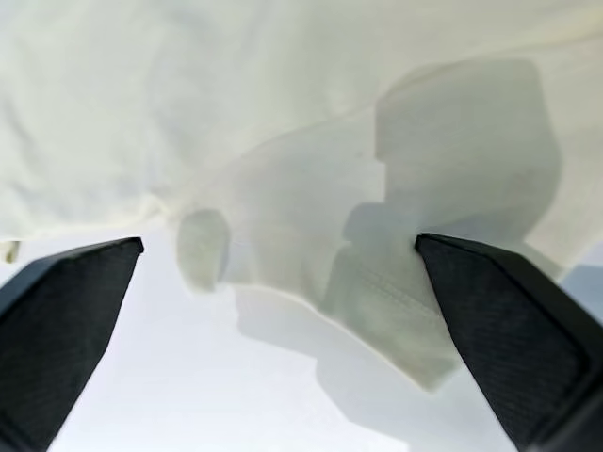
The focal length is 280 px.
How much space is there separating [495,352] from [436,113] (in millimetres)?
71

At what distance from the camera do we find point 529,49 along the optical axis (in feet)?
0.306

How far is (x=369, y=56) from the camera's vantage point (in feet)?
0.314

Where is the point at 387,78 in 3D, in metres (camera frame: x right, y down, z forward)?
(0.029, -0.053, 0.095)

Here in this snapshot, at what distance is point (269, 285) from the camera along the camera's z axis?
10.8 centimetres

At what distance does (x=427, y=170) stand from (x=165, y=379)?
0.150 meters

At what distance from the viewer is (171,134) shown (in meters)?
0.124

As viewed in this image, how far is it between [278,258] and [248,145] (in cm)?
4.7

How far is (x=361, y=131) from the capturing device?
0.327 ft

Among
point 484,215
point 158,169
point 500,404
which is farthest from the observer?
point 158,169

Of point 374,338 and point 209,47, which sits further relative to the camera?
point 209,47

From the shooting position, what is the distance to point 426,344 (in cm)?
9.2

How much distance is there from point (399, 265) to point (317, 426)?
0.076 metres

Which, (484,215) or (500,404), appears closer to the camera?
(500,404)

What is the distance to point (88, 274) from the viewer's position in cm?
7.4

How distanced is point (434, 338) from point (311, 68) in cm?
10.2

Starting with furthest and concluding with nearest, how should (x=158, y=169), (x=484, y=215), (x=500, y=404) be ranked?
(x=158, y=169)
(x=484, y=215)
(x=500, y=404)

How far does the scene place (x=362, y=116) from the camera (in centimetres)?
10.0

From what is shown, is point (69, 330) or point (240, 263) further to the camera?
point (240, 263)

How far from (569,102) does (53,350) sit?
14.5 centimetres

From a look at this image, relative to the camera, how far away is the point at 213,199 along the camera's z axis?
117 millimetres

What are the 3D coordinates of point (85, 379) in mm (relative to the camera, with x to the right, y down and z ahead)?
(-54, 36, 72)

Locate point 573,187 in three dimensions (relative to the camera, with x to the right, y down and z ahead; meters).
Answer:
(0.081, -0.015, 0.084)
